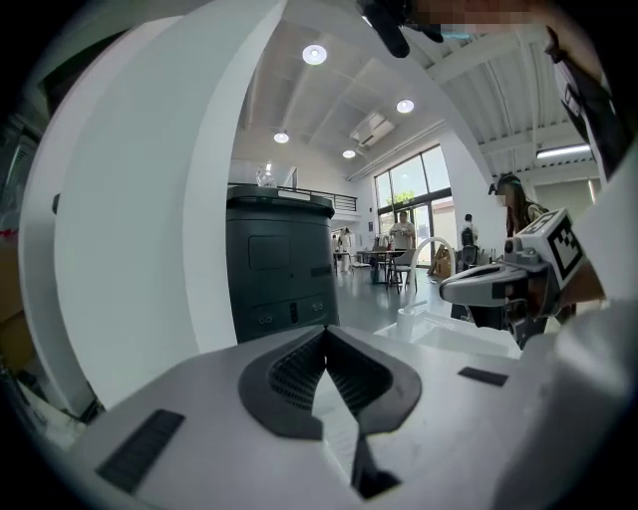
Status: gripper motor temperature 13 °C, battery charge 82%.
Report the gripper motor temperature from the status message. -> 13 °C
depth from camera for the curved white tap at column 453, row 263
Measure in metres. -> 0.44
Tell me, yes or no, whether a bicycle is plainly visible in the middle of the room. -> No
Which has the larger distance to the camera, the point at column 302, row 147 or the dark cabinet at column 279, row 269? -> point at column 302, row 147
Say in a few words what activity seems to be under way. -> Operating hand-held grippers indoors
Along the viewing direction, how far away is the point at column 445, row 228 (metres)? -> 3.69
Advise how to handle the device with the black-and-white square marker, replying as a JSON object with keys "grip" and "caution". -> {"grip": "hold it firmly by its body", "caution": "keep the square marker uncovered and clean"}
